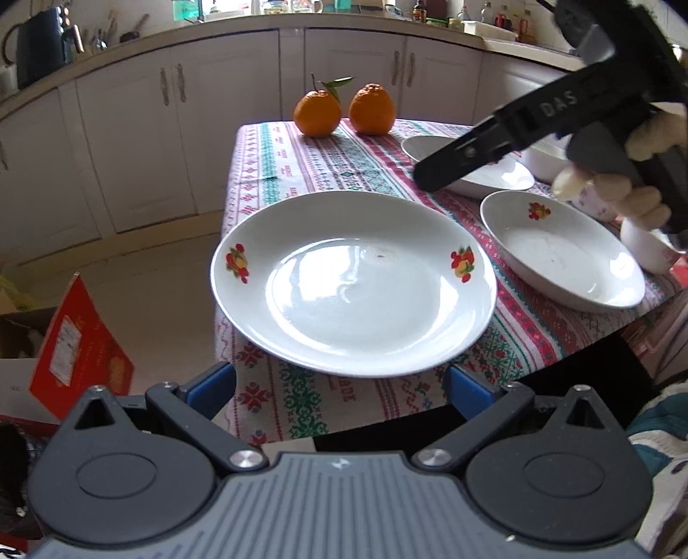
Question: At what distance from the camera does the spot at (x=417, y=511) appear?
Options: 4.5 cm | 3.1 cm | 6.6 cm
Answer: 4.5 cm

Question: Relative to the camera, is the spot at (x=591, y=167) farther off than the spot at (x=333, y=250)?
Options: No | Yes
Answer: No

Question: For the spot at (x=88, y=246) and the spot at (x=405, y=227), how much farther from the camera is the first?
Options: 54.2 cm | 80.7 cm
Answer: 80.7 cm

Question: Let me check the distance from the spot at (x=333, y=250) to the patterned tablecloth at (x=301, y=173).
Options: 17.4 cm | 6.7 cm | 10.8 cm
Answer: 17.4 cm

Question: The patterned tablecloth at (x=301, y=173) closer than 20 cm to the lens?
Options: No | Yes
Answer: No

